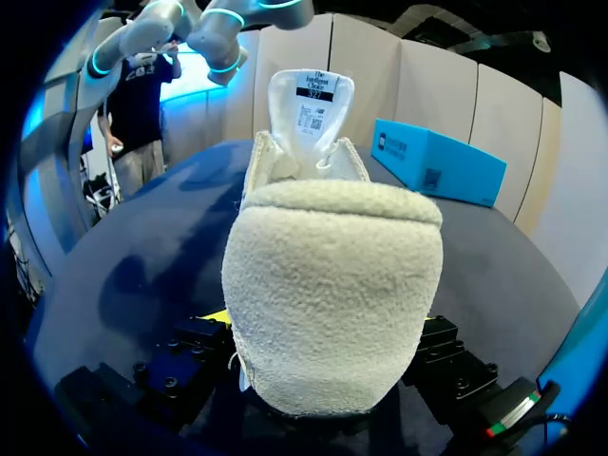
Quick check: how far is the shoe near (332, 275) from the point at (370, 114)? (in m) 1.839m
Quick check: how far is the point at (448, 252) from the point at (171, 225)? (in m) 0.379m
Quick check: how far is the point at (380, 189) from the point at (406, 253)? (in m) 0.018m
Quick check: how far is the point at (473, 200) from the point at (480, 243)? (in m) 0.222m
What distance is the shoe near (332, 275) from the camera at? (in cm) 4.9cm
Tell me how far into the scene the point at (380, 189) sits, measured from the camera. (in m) 0.050m
